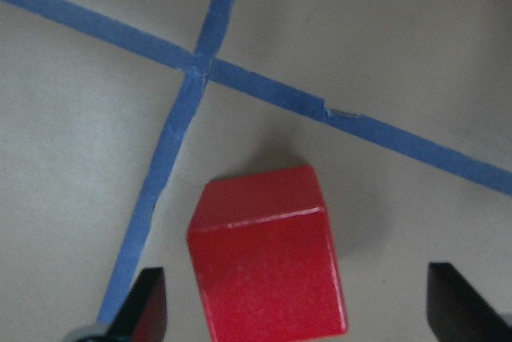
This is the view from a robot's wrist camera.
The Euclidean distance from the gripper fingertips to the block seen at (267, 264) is 19 millimeters.
